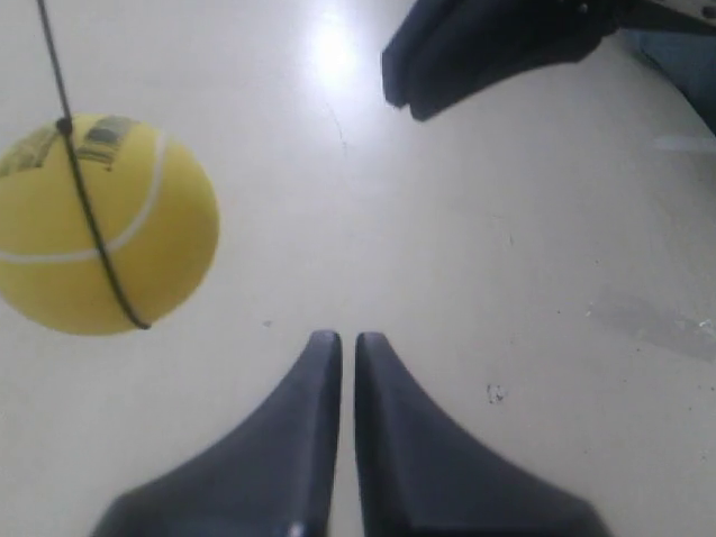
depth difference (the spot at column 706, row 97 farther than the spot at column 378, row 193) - 9.0 cm
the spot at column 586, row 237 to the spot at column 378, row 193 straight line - 14.0 cm
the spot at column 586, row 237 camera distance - 36.3 cm
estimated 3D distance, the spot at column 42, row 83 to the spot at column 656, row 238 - 50.1 cm
